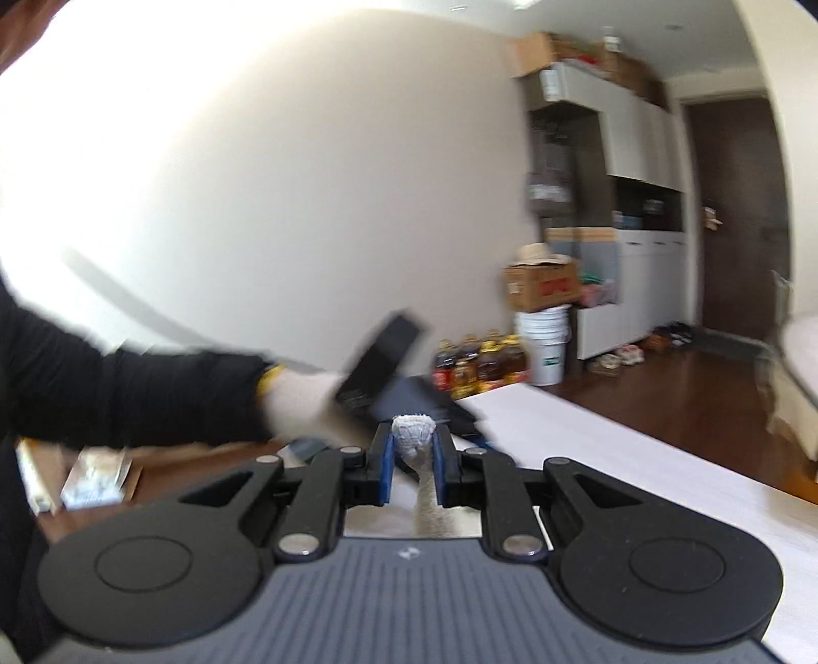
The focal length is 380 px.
Measured across, the cardboard box at (532, 286) comes to 24 cm.
The estimated depth of the black sleeve at (86, 393) from the camera is 26 cm.
The segment joining the black sleeve at (86, 393) and the cardboard box at (532, 286) has a length of 199 cm.
